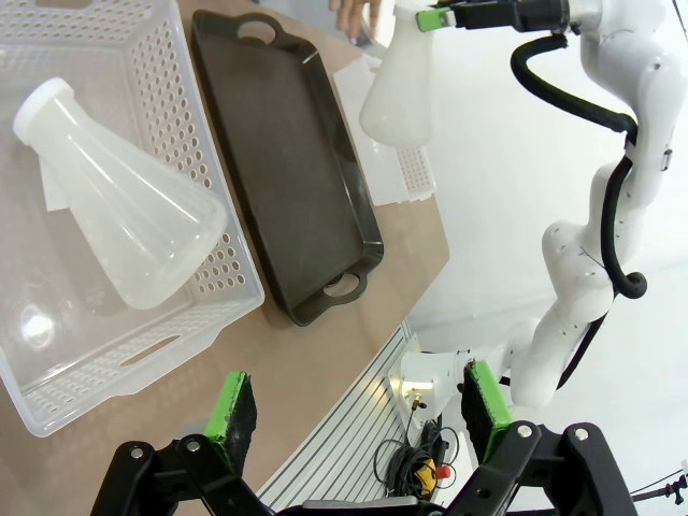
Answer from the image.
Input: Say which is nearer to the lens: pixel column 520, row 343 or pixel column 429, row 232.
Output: Pixel column 520, row 343
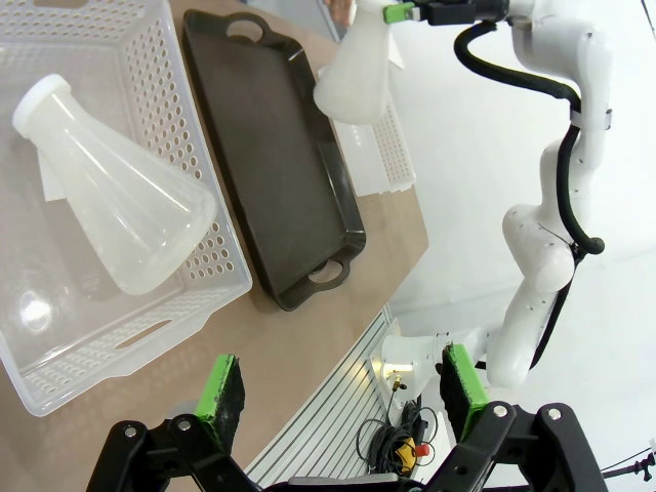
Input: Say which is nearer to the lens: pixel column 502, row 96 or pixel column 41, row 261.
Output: Pixel column 41, row 261
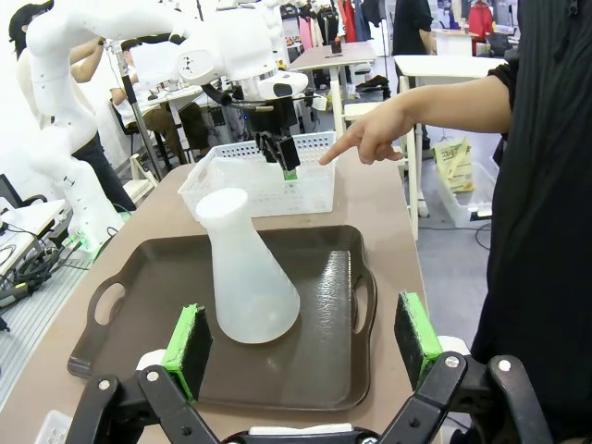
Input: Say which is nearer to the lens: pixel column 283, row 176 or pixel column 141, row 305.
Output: Pixel column 141, row 305
